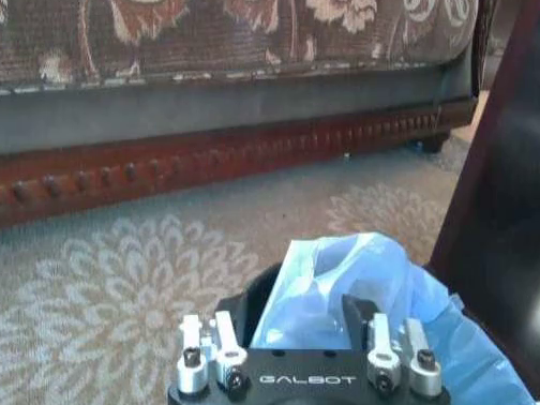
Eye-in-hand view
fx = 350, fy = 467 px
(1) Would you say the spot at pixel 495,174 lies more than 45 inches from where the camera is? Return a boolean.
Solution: false
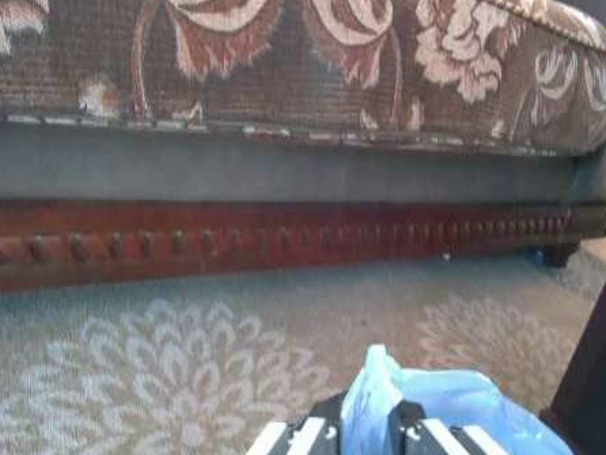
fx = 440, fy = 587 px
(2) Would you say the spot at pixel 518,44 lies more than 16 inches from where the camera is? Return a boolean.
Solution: true
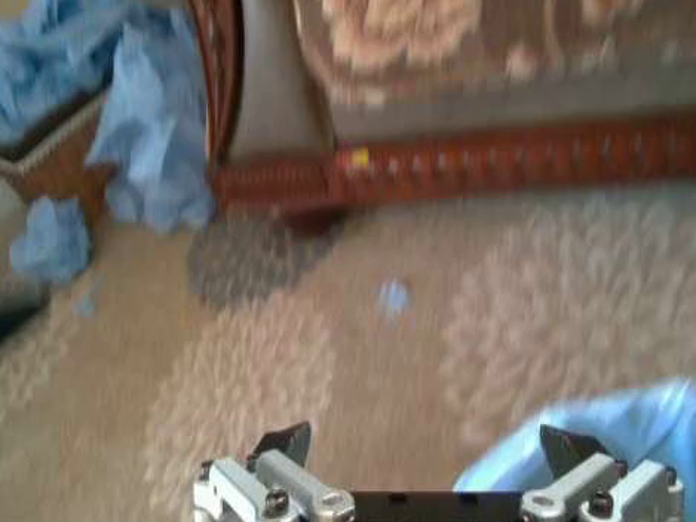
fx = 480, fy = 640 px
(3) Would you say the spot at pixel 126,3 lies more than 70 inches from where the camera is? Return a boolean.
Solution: false
